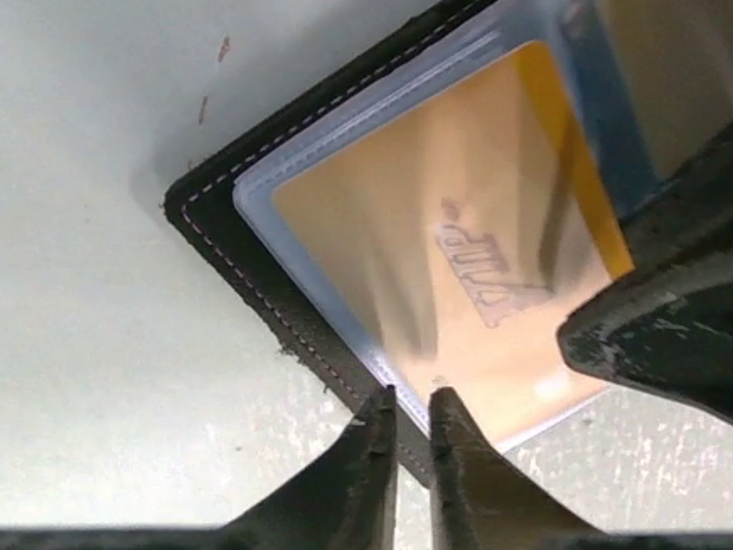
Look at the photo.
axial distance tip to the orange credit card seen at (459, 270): 0.017 metres.
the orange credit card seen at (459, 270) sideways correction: Right: 0.009 metres.
